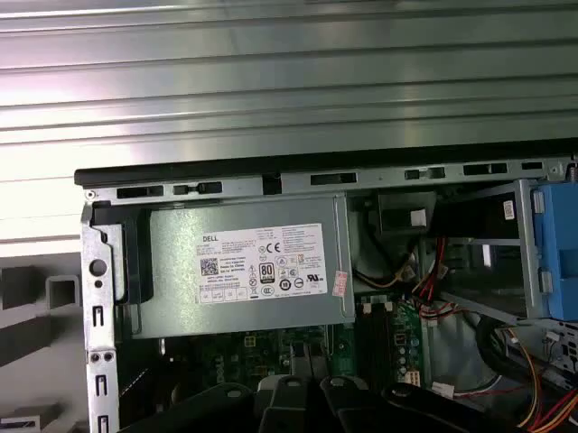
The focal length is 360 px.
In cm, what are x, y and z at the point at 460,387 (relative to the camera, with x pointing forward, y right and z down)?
(36.8, 17.8, 17.3)

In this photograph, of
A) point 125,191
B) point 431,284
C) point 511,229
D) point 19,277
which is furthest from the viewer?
point 19,277

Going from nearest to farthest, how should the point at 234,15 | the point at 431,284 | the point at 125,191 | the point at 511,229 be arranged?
the point at 125,191, the point at 511,229, the point at 431,284, the point at 234,15

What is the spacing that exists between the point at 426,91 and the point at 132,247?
1.114ft

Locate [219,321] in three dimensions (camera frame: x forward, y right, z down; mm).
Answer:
(213, -41, 60)

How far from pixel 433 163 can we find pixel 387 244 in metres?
0.17

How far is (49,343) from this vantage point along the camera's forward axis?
14.00 inches

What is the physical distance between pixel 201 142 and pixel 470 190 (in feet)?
0.86

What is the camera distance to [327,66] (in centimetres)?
38.4

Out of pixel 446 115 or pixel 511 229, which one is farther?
pixel 446 115

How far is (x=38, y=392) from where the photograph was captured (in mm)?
354

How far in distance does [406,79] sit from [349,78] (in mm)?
63

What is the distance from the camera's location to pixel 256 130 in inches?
14.93

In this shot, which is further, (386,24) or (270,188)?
(386,24)

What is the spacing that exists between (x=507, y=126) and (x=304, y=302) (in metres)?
0.33

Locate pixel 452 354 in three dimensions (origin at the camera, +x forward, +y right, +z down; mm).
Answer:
(369, 170, 139)

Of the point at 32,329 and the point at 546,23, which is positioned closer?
the point at 32,329

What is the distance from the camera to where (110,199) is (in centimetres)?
20.4

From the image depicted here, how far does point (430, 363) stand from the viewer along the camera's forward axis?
36.6 centimetres

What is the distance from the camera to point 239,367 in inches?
13.68

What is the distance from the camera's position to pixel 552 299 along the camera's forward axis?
212 mm

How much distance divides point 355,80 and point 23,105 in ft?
1.16

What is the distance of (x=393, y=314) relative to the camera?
1.160 feet
